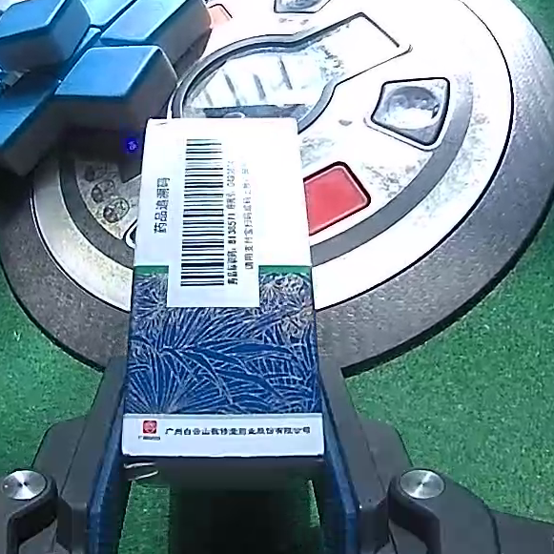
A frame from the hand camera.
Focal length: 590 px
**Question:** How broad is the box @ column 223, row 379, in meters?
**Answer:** 0.033

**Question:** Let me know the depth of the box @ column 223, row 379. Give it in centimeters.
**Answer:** 9.9

